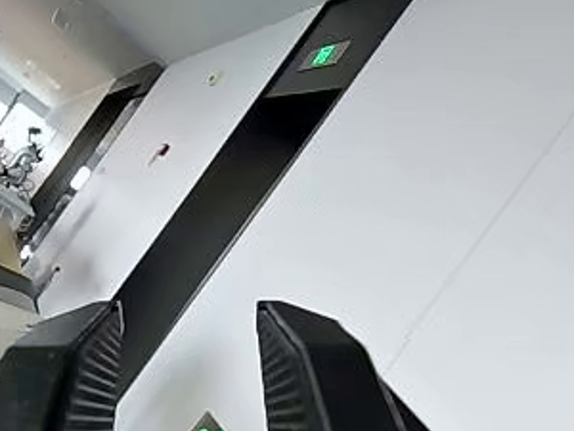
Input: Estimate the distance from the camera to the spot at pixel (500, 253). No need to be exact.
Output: Looks like 1.3 metres.
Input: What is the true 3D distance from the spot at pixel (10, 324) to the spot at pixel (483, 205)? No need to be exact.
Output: Roughly 1.2 metres in a straight line.
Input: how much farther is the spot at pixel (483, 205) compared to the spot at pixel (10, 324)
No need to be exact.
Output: Approximately 0.9 metres.
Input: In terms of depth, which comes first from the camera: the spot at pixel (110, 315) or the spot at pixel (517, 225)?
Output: The spot at pixel (110, 315) is closest.
